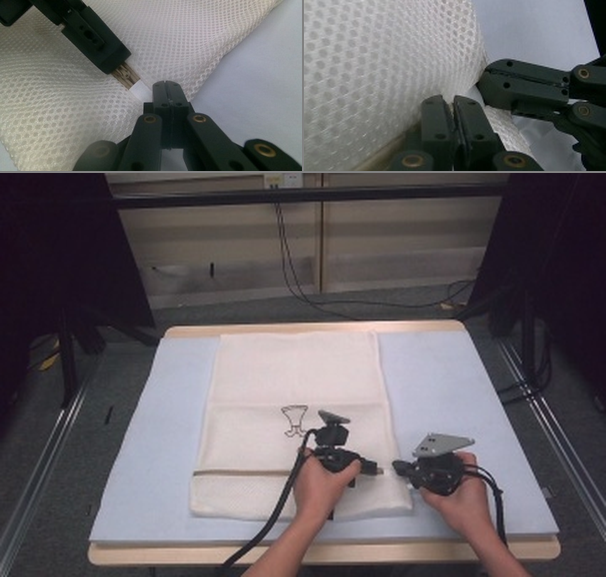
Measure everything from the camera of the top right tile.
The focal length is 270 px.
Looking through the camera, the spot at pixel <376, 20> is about 11 cm away.
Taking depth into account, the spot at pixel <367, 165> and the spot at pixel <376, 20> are 6 cm apart.
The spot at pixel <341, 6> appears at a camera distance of 10 cm.
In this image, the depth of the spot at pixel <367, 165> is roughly 9 cm.
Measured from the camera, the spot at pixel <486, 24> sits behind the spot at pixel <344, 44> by 10 cm.
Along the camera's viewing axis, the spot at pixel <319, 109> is 7 cm out.
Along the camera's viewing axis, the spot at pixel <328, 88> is 8 cm out.
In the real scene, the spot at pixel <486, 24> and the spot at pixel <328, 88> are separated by 14 cm, point to point.
